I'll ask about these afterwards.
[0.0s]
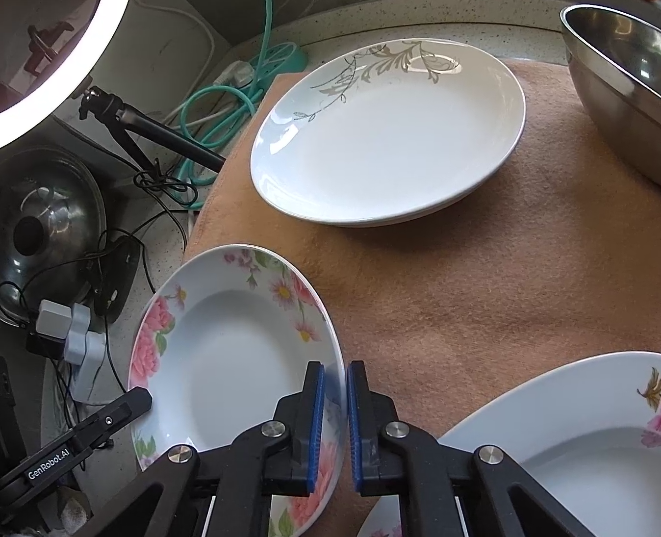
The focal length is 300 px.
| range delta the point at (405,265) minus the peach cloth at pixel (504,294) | 0.03 metres |
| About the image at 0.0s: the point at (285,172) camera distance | 0.19 metres |
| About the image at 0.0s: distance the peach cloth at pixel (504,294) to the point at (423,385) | 0.06 metres |
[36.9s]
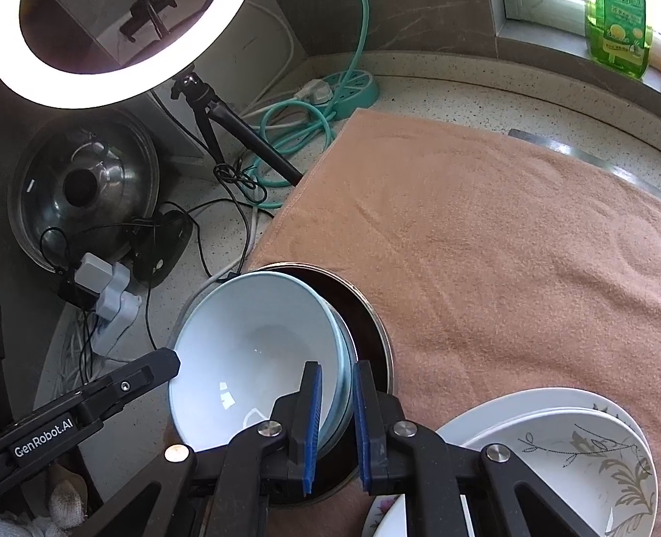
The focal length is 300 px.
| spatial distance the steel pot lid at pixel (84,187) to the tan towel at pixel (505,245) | 0.56 metres |
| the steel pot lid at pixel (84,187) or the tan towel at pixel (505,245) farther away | The steel pot lid |
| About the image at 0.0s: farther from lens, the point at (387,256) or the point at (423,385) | The point at (387,256) |
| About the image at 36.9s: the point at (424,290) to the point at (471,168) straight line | 0.13 metres |
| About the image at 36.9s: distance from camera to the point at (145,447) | 0.28 metres |
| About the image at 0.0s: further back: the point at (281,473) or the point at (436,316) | The point at (436,316) |
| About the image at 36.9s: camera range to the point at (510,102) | 0.32 metres |
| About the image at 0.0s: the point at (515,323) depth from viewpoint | 0.12 metres |
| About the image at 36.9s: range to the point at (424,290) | 0.21 metres |
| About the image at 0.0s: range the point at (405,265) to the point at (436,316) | 0.03 metres |
